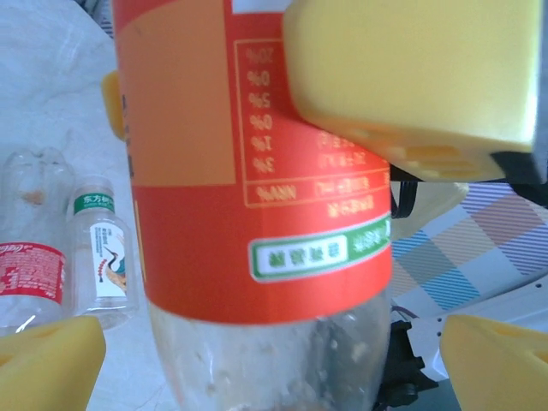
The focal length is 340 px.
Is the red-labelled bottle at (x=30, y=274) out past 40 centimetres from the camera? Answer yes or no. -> no
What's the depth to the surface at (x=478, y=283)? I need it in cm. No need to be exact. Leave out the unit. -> 68
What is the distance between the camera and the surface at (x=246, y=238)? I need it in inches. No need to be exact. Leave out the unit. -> 2
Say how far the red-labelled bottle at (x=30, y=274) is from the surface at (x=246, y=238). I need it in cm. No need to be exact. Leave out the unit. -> 27
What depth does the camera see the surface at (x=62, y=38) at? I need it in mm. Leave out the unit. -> 532
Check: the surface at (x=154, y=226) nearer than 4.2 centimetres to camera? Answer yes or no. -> no
